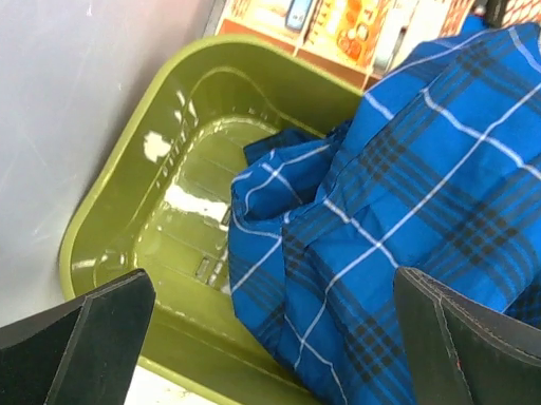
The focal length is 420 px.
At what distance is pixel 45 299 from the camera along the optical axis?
0.317 metres

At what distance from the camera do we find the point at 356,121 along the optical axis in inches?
13.45

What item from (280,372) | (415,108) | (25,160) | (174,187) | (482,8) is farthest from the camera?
(482,8)

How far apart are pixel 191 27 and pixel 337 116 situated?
192mm

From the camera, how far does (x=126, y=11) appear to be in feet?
1.004

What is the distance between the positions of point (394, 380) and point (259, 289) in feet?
0.497

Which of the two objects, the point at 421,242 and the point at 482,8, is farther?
the point at 482,8

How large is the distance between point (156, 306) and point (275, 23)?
0.359 m

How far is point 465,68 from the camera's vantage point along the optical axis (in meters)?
0.349

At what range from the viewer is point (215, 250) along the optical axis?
1.535ft

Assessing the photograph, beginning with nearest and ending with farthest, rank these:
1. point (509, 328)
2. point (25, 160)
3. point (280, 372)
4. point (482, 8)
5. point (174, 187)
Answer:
1. point (509, 328)
2. point (25, 160)
3. point (280, 372)
4. point (174, 187)
5. point (482, 8)

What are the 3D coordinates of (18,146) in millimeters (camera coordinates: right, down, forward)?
(-135, -30, 230)

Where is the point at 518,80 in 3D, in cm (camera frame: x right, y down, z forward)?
(21.5, -10.6, 35.2)

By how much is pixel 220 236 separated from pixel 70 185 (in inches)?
7.73

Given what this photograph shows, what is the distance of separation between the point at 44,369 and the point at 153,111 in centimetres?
28.8

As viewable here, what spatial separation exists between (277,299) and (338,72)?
0.815ft

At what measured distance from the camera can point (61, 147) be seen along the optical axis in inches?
10.81

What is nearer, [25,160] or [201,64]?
[25,160]

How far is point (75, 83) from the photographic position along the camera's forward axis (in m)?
0.268

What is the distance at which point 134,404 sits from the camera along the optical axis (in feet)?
1.496

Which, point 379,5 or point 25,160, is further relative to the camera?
point 379,5

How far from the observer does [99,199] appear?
326 mm

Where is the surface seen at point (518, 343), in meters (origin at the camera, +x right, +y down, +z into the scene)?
(0.047, 0.027, 0.075)
